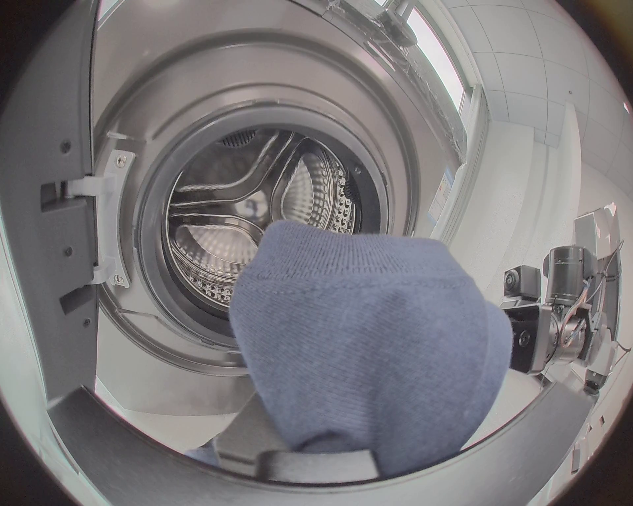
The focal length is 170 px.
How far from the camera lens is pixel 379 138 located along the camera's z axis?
185 millimetres

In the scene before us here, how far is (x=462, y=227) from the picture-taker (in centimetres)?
166.4

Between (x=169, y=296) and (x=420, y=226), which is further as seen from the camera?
(x=420, y=226)

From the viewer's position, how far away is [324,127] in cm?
14.7

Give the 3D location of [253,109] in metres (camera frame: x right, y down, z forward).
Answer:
(-0.053, -0.119, 0.112)

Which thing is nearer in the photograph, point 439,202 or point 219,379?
point 219,379

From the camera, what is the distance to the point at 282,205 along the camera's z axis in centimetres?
45.0

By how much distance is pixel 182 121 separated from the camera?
0.093 metres

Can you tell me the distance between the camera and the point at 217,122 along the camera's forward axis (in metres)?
0.105

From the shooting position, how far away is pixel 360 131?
0.170 m

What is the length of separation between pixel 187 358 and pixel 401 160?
1.383ft

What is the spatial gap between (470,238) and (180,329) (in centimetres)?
242.8

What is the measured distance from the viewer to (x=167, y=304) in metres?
0.148

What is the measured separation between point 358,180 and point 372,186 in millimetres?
23

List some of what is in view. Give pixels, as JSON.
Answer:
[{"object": "cloth", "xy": [369, 343]}]

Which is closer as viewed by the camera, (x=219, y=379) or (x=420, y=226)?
(x=219, y=379)

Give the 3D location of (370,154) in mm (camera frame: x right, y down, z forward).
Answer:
(65, -119, 185)
